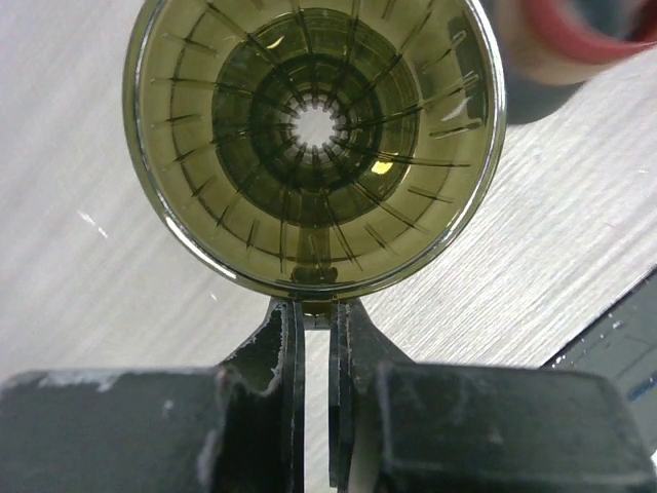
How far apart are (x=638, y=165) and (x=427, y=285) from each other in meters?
0.166

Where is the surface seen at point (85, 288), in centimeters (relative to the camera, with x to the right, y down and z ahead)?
(-19.6, 3.2, 32.1)

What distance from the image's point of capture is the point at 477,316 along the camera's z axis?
0.983 feet

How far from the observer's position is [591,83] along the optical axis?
27.1cm

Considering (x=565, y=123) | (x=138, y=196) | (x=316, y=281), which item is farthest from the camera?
(x=138, y=196)

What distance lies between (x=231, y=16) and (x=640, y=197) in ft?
0.970

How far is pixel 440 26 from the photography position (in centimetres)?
11.5

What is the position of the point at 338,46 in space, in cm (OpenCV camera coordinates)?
(0.3, -7.4, 14.7)

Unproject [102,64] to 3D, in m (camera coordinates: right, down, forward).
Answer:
(-0.168, -0.137, 0.295)

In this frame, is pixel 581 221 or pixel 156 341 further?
pixel 156 341

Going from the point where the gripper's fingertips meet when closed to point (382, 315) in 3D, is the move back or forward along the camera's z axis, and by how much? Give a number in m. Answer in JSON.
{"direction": "forward", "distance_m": 0.156}

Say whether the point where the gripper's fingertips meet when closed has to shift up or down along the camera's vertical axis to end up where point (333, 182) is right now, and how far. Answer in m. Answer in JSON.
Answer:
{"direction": "up", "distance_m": 0.048}

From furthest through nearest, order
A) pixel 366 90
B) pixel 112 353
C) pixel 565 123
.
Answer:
pixel 112 353 → pixel 565 123 → pixel 366 90

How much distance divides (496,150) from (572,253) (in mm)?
215

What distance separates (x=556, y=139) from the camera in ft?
0.911

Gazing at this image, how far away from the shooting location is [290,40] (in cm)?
14.1

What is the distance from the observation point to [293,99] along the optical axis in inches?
6.69

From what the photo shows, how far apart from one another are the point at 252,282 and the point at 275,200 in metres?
0.054

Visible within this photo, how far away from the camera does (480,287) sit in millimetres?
296

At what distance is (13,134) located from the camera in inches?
12.13

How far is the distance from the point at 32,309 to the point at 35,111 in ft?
0.518

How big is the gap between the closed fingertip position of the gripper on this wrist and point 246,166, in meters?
0.060

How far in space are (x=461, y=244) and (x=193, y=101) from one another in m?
0.221

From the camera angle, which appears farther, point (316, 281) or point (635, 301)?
point (635, 301)

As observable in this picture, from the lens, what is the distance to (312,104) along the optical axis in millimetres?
175

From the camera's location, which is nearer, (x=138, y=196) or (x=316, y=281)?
(x=316, y=281)

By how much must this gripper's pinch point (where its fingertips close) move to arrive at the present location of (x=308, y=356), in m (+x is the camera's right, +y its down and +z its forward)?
(-0.013, 0.066, 0.165)
